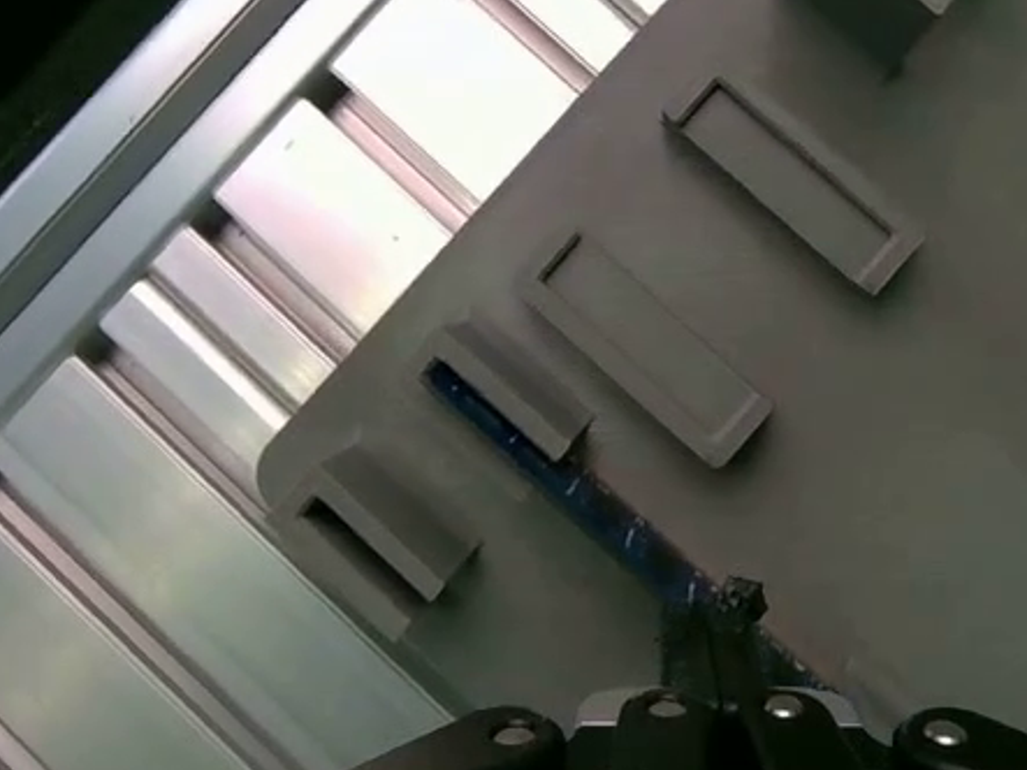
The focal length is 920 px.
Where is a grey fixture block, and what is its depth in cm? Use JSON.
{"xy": [580, 291], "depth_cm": 19.1}
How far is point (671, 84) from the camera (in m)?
0.20
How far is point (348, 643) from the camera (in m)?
0.20
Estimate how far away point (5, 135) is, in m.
1.01
